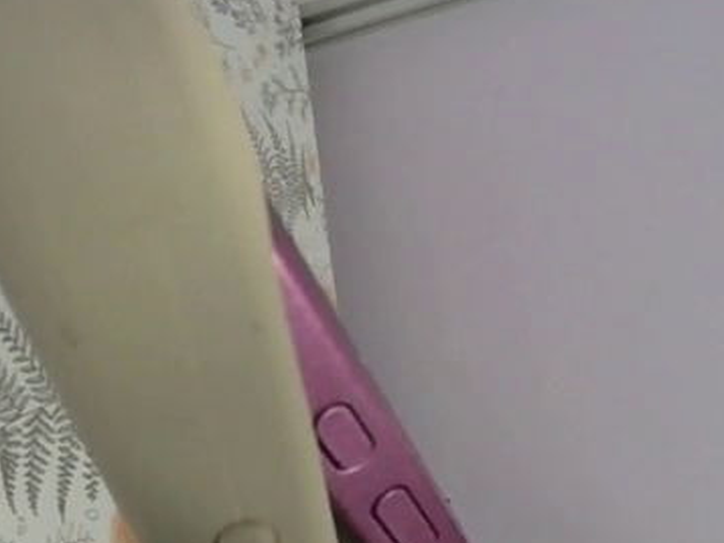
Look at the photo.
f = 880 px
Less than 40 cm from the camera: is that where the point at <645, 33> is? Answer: No.
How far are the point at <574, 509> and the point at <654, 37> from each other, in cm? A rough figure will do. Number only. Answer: 36
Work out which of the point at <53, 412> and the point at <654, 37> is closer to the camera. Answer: point at <53, 412>
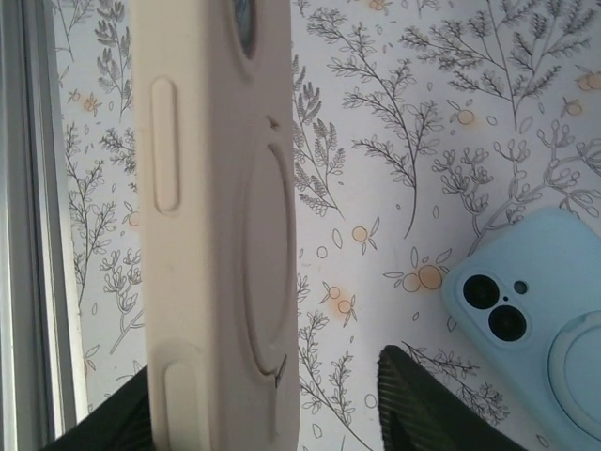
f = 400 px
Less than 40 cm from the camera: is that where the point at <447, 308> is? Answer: Yes.
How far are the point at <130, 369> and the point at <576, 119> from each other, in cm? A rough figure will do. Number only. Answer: 28
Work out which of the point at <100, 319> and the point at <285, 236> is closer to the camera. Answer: point at <285, 236>
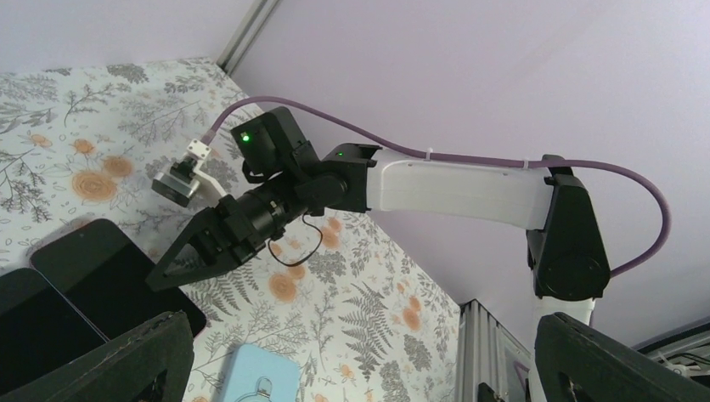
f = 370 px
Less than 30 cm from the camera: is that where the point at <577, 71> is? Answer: No.
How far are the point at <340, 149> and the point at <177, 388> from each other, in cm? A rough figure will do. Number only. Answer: 35
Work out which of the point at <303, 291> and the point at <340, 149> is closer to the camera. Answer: point at <340, 149>
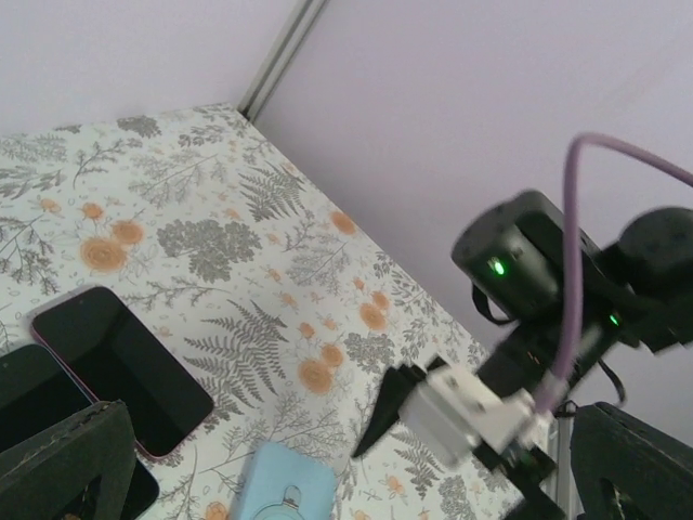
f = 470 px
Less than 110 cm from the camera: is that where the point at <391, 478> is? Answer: Yes.
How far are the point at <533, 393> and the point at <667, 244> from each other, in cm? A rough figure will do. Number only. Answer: 12
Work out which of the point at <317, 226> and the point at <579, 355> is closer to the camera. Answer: point at <579, 355>
